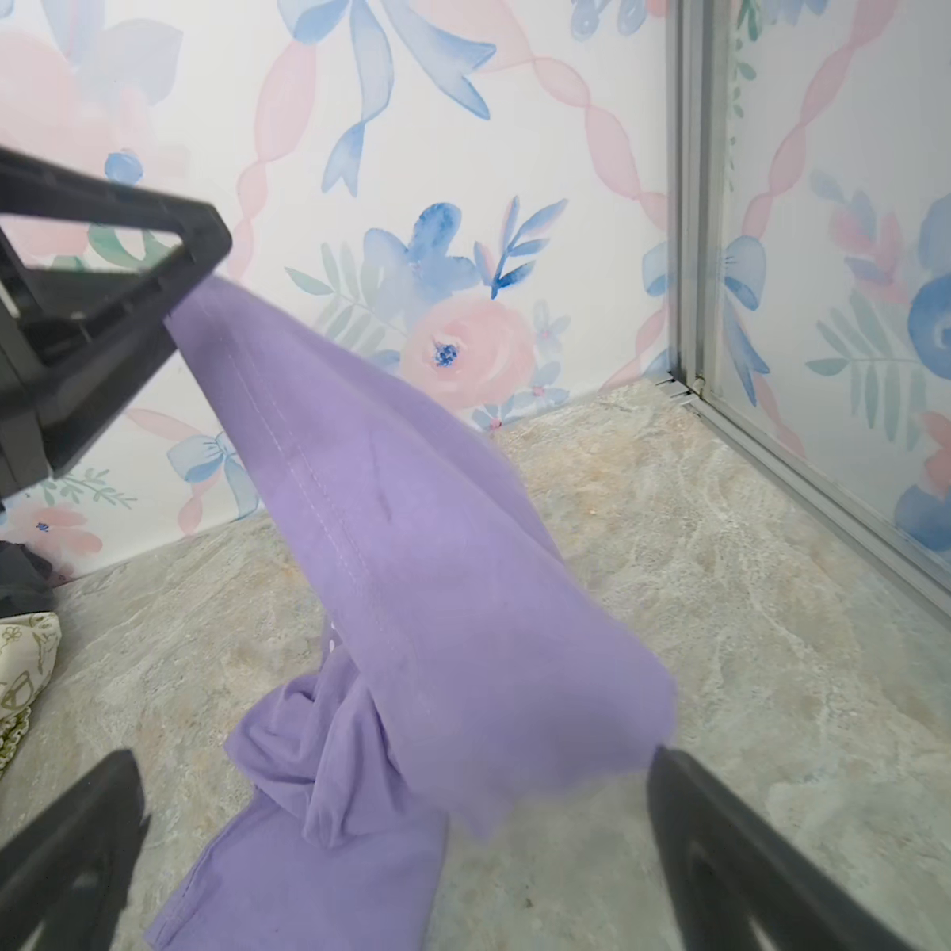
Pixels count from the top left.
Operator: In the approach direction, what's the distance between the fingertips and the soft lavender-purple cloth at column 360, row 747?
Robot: 0.156 m
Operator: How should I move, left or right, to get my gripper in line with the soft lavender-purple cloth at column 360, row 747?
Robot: left
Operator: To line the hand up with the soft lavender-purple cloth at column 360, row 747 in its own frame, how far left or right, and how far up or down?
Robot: left 0.020 m; down 0.196 m
